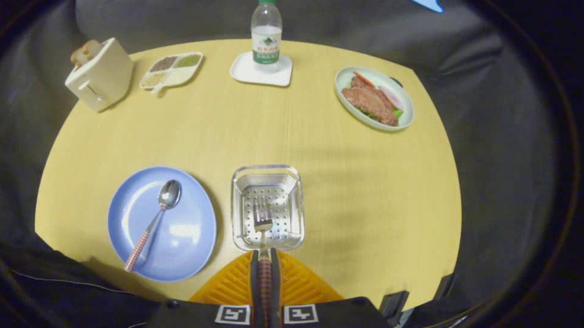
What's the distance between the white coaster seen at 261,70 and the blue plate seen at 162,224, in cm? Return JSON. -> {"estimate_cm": 40.0}
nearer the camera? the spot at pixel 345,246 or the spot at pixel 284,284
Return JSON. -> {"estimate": "spot at pixel 284,284"}
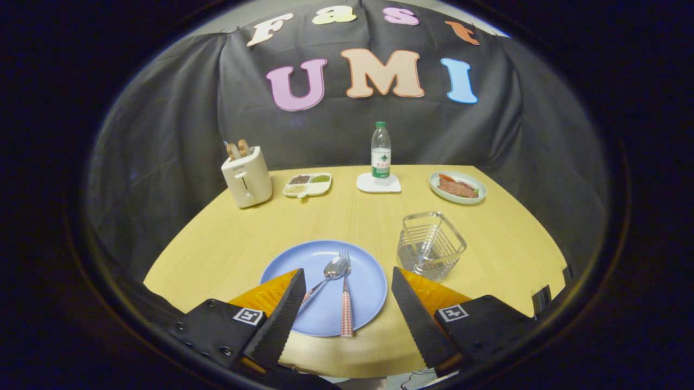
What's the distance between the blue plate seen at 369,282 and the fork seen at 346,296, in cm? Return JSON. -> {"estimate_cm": 4.6}
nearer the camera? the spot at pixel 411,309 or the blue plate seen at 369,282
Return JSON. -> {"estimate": "spot at pixel 411,309"}
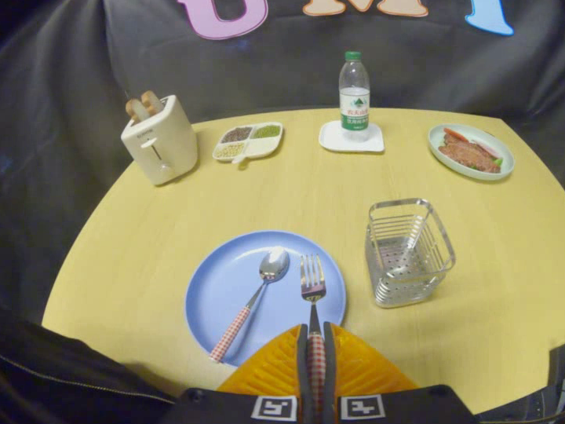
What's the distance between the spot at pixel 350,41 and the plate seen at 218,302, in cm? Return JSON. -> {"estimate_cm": 74.9}
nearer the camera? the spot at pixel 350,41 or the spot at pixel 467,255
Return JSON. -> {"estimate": "spot at pixel 467,255"}
